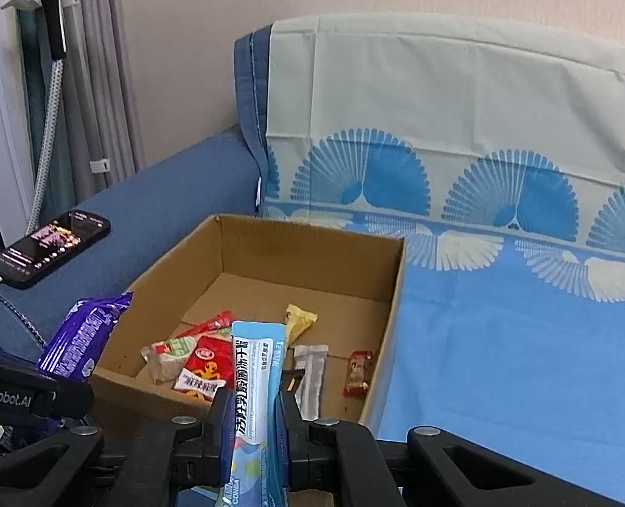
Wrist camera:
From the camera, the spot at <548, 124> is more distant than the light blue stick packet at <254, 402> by 61.0 cm.
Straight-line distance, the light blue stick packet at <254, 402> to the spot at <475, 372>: 48.3 cm.
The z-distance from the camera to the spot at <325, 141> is 87.1 cm.
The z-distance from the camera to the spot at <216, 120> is 114.7 cm.
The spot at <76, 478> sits 6.6 cm from the camera.
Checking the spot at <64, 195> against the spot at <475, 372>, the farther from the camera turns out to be the spot at <64, 195>.
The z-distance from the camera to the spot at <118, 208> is 60.3 cm.
